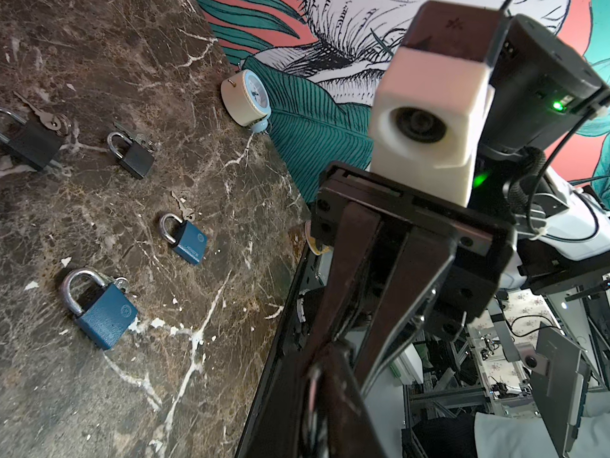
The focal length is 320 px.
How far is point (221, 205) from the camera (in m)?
0.462
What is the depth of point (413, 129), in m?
0.113
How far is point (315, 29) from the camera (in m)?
0.654
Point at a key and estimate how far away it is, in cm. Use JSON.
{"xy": [50, 120], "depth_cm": 28.6}
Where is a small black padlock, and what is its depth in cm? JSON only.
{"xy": [138, 159], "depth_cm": 34.5}
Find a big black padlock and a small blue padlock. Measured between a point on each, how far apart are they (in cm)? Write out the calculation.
Big black padlock: pixel (34, 145), depth ≈ 25.8 cm
Small blue padlock: pixel (188, 246), depth ≈ 36.3 cm
Offset across the image ≈ 12.8 cm
Depth offset = 36.3 - 25.8 = 10.5 cm
Total distance = √(offset across the image² + depth offset²) = √(12.8² + 10.5²) = 16.6 cm
